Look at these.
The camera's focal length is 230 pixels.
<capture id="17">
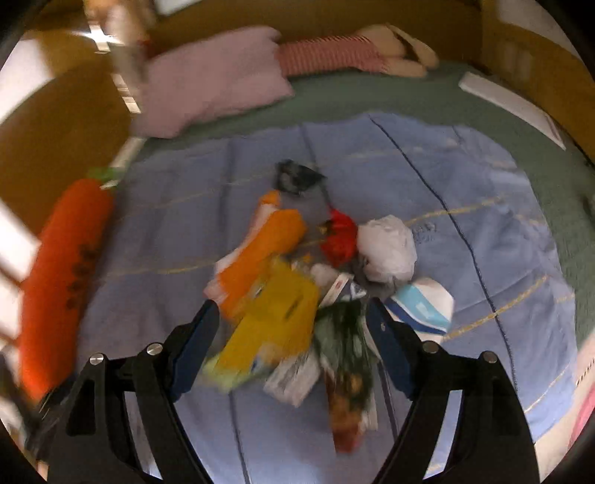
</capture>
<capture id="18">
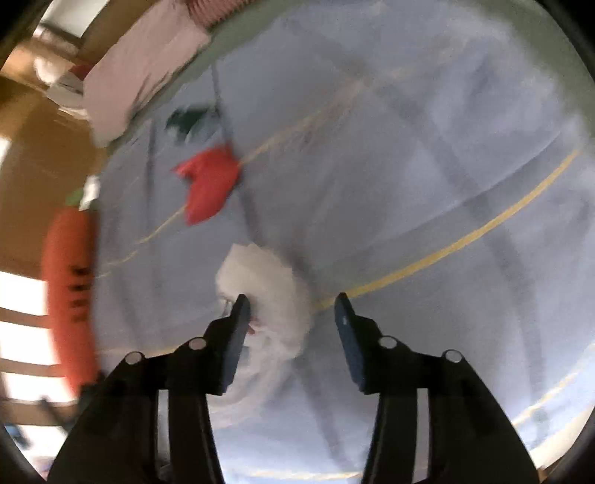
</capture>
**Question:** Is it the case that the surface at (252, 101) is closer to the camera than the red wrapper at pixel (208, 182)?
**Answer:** No

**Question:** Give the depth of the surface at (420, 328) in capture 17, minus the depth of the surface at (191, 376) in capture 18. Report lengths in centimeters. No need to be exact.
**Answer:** 11 centimeters

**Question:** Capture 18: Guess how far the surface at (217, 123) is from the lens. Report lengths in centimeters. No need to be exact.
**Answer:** Approximately 26 centimeters

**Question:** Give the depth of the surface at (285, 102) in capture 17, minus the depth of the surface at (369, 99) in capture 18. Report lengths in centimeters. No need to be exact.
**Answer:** 40 centimeters

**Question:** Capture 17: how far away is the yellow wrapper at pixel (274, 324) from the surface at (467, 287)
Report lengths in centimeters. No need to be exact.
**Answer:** Approximately 23 centimeters

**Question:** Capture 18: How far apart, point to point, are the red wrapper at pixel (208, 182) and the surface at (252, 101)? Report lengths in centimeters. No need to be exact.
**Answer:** Approximately 13 centimeters

